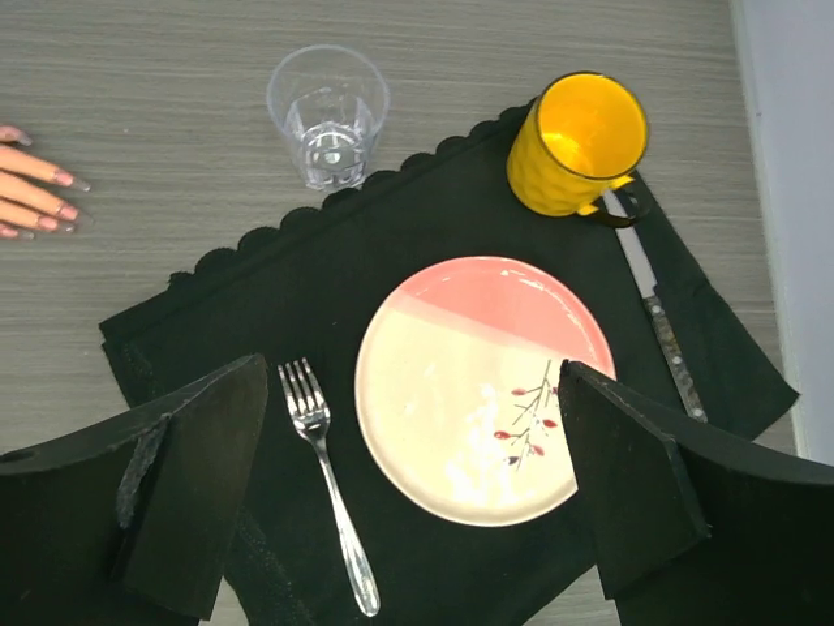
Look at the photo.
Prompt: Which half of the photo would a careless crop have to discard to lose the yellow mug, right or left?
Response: Right

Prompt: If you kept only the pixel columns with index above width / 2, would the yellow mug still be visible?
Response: Yes

